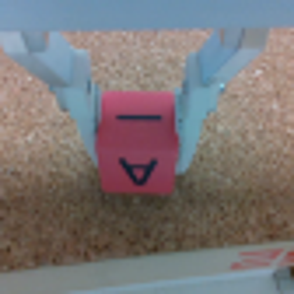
**Question:** Width of the pink block please.
[a] 49 mm [b] 25 mm [c] 35 mm
**Answer:** [c]

**Question:** Distance of the pink block from the lens?
[a] 297 mm [b] 94 mm [c] 167 mm
**Answer:** [c]

